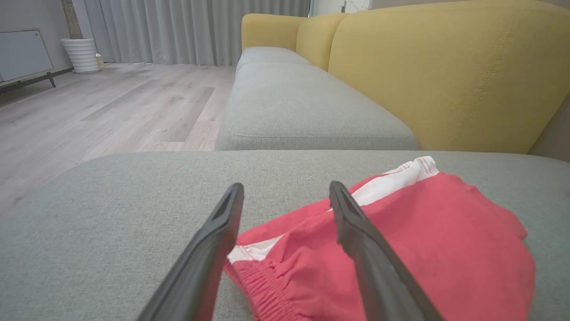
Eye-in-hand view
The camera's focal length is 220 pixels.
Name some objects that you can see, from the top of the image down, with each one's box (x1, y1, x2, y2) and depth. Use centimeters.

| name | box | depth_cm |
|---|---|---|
| gray curtain | [85, 0, 309, 66] | 304.2 |
| yellow gray sofa | [216, 0, 570, 153] | 49.3 |
| yellow gray sofa | [0, 16, 570, 321] | 20.6 |
| white plant pot | [61, 38, 101, 74] | 235.2 |
| red shorts | [224, 156, 535, 321] | 18.3 |

